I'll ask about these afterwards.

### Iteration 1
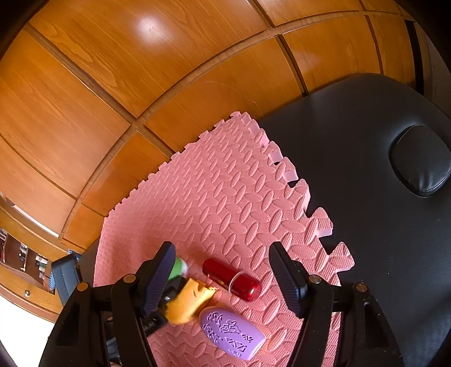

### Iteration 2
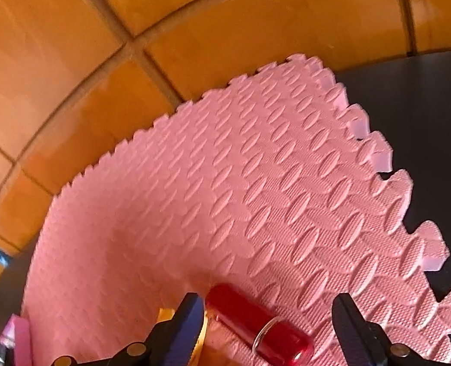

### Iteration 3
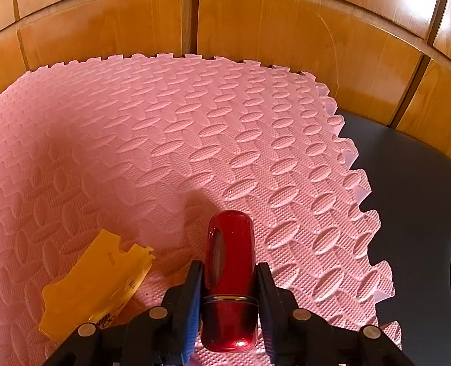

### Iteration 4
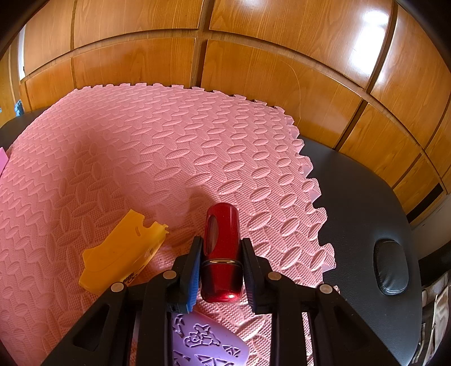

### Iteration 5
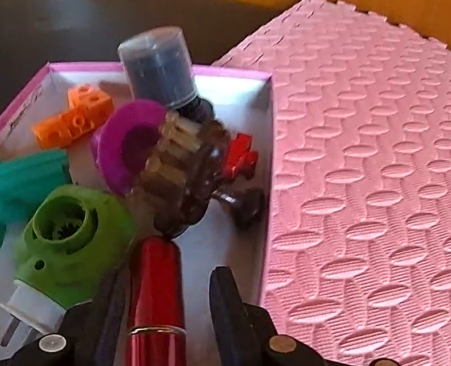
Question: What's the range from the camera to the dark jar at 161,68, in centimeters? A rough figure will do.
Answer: That's 20 cm.

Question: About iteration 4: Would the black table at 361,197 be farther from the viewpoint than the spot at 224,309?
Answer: yes

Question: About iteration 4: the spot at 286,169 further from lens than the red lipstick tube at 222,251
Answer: yes

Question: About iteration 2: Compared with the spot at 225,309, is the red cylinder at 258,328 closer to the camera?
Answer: yes

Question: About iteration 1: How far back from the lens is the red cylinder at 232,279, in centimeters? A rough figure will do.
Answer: Roughly 17 cm from the viewpoint.

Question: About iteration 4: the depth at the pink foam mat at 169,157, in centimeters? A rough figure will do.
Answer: About 18 cm from the camera.

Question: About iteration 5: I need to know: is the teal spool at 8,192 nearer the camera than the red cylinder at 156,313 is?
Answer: no

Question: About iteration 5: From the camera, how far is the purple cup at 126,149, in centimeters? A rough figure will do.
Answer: Around 18 cm.

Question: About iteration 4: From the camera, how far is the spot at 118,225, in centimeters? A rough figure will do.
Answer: 10 cm.

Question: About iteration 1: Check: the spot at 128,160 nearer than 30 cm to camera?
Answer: no

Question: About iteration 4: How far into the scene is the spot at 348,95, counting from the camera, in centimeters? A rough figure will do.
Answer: Estimated at 26 cm.

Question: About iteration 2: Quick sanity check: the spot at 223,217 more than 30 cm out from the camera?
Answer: no

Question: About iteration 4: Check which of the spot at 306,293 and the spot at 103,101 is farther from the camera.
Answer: The spot at 103,101, by depth.

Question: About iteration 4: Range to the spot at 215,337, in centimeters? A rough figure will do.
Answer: 7 cm or so.

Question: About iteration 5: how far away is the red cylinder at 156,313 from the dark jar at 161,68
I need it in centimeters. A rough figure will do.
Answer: Close to 14 cm.

